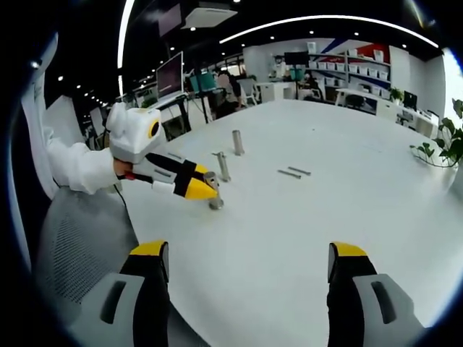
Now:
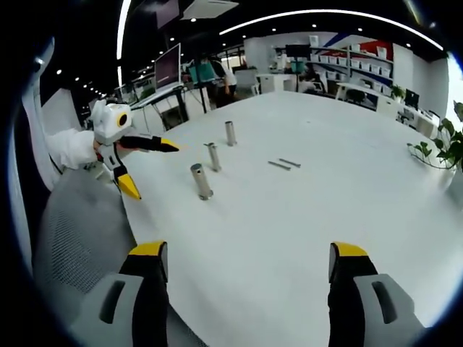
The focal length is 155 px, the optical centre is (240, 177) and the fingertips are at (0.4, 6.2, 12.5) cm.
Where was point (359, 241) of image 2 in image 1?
[359, 244]
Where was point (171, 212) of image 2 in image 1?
[180, 223]
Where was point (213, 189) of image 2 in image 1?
[223, 199]
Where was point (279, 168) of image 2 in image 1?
[289, 176]
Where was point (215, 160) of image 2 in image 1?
[225, 170]
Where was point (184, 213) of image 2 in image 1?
[194, 224]
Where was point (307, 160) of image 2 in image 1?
[314, 168]
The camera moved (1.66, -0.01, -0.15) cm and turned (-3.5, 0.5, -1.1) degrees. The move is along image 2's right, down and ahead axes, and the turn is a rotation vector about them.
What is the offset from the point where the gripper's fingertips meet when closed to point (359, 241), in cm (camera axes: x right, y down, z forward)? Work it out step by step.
In image 1: (359, 244)
Lens distortion: too large to triangulate
Depth by eye: about 15.6 cm
Right of the camera: about 16.9 cm
Down from the camera: about 9.1 cm
Offset = (right, down, depth) - fingertips = (16.9, 9.1, 15.6) - (0.4, 6.2, 12.5) = (16.5, 2.9, 3.1) cm
Would the fingertips close on that exact spot? no
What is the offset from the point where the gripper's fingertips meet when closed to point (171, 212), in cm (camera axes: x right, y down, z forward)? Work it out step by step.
In image 1: (180, 223)
Lens distortion: small
Corrected for the turn = (180, 223) rotated by (3.5, -0.5, 1.1) degrees = (179, 212)
Parallax in x = 179 - 171 = 8 px, too small to triangulate
Depth by eye: about 24.8 cm
Right of the camera: about -12.2 cm
Down from the camera: about 6.2 cm
Offset = (right, down, depth) - fingertips = (-12.2, 6.2, 24.8) - (0.4, 6.2, 12.5) = (-12.6, 0.0, 12.3) cm
Would the fingertips close on that exact spot? no
